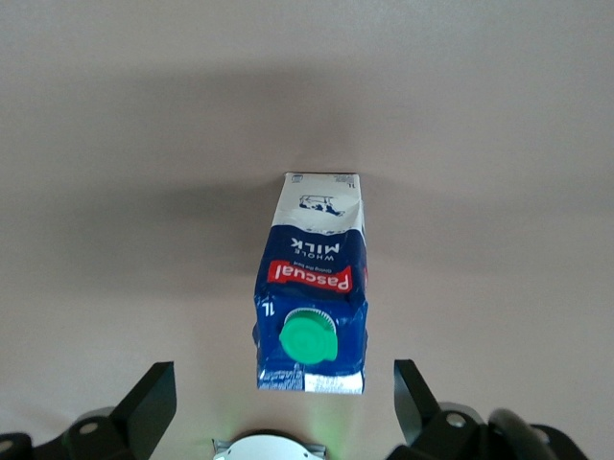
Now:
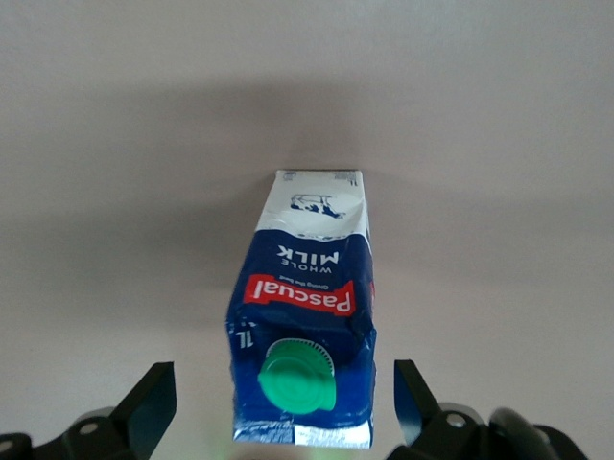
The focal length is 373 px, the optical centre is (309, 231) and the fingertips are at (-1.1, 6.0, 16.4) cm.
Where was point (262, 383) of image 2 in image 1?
[282, 341]
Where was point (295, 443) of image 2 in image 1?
[305, 390]
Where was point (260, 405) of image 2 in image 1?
[279, 359]
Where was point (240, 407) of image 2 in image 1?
[263, 361]
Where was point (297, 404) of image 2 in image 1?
[308, 356]
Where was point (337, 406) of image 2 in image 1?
[338, 358]
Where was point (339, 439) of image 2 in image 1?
[338, 386]
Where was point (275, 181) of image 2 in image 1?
[285, 183]
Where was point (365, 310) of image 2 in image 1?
[359, 288]
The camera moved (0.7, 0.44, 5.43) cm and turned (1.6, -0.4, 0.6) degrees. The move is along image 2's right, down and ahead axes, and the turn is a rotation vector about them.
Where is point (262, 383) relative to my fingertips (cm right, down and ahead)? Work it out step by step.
Match in image 1: (282, 341)
Lens distortion: small
Without the rotation = (282, 341) rotated by (-1.6, 0.4, -0.6) degrees = (286, 353)
Disparity in y = 353 - 383 = -30 px
Pixels from centre = 353 - 231 = 122 px
Depth = (focal length * move down - pixels from centre * move ahead) / disparity = (373 * 0.44 - 122 * 5.43) / (-30) = (164.12 - 662.46) / (-30) = -498.34 / (-30) = 16.6 cm
Right of the camera = (x - centre x) * depth / focal length = (262 - 309) * 16.6 / 373 = -2.1 cm
Down from the camera = (y - centre y) * depth / focal length = (383 - 231) * 16.6 / 373 = 6.8 cm
From the fingertips = (right, down, depth) - fingertips = (-2.1, 6.8, 16.6) - (-1.1, 6.0, 16.4) = (-1.0, 0.8, 0.2) cm
Between the fingers? yes
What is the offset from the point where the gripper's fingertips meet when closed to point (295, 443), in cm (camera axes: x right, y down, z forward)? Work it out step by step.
Match in image 1: (305, 390)
Lens distortion: small
Without the rotation = (305, 390) rotated by (-1.6, 0.4, -0.6) degrees = (309, 402)
Disparity in y = 402 - 443 = -41 px
Pixels from centre = 402 - 231 = 171 px
Depth = (focal length * move down - pixels from centre * move ahead) / disparity = (373 * 0.44 - 171 * 5.43) / (-41) = (164.12 - 928.53) / (-41) = -764.41 / (-41) = 18.6 cm
Right of the camera ≈ -0.7 cm
Down from the camera ≈ 10.7 cm
From the fingertips = (right, down, depth) - fingertips = (-0.7, 10.7, 18.6) - (-1.1, 6.0, 16.4) = (0.4, 4.7, 2.2) cm
Between the fingers? no
